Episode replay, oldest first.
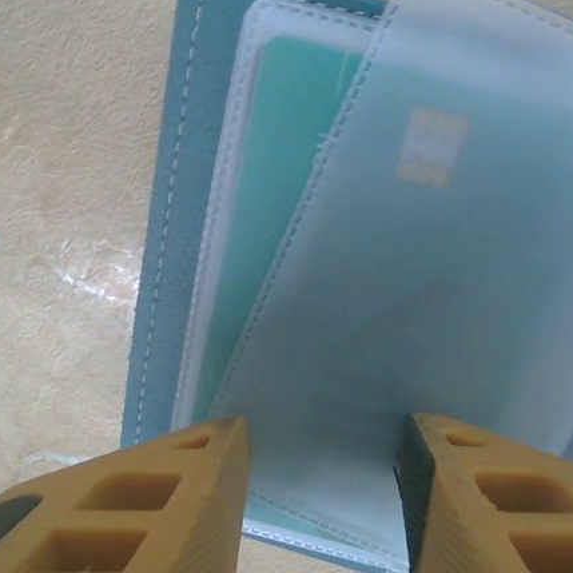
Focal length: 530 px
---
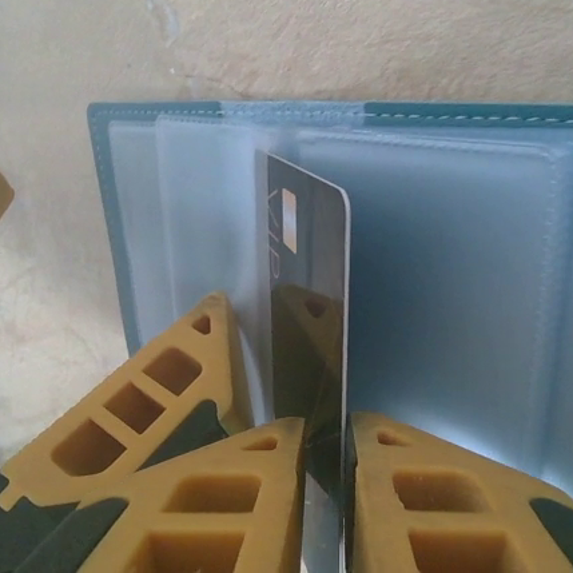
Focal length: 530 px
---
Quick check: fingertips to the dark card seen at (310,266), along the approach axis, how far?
roughly 1.9 cm
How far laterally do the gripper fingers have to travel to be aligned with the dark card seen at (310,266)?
left by 0.4 cm
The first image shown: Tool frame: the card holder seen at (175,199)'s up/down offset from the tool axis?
up by 3.9 cm
